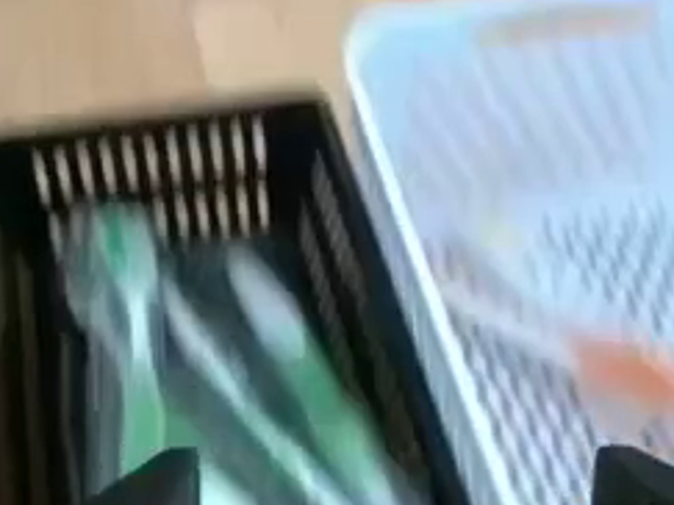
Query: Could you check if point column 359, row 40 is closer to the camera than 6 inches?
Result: no
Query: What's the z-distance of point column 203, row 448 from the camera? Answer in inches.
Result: approximately 8.4 inches
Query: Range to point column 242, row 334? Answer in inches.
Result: approximately 10.1 inches
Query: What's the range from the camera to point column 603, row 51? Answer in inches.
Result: approximately 11.2 inches
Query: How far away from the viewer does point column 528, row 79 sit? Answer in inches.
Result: approximately 11.2 inches
